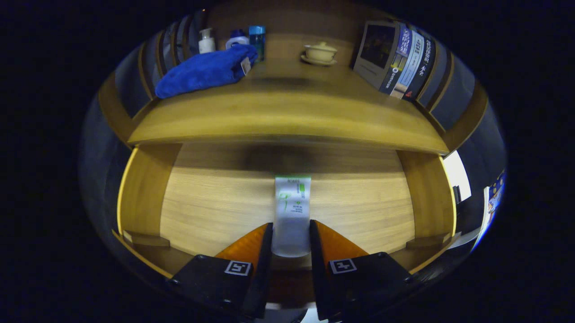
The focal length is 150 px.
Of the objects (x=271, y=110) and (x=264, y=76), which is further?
(x=264, y=76)

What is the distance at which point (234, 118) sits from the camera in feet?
0.543

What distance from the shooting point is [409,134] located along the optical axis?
17.8 cm

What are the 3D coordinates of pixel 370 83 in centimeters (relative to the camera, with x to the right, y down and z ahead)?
(20.5, -25.3, 28.2)

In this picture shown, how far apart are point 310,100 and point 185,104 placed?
212mm

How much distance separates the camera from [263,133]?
0.156 meters

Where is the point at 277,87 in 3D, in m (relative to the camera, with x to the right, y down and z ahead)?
(-0.024, -0.154, 0.213)

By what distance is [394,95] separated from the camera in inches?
9.86

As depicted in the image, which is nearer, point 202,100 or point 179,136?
point 179,136

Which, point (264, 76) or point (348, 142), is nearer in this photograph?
point (348, 142)

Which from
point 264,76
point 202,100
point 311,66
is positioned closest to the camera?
point 202,100

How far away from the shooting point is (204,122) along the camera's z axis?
6.29 inches

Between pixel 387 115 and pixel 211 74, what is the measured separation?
29.6cm

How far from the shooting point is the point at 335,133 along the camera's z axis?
0.163 m

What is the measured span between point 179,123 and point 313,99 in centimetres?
20.5

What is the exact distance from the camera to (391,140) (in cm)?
16.6

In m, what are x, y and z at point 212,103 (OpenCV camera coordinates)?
(-0.122, -0.113, 0.182)

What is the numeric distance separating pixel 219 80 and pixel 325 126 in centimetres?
18.2

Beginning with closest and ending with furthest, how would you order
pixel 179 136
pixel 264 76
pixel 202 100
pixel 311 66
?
pixel 179 136, pixel 202 100, pixel 264 76, pixel 311 66

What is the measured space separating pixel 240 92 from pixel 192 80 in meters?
0.093

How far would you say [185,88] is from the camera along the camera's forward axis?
0.162m

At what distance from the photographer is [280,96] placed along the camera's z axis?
0.649 feet

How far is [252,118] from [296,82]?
0.139 metres
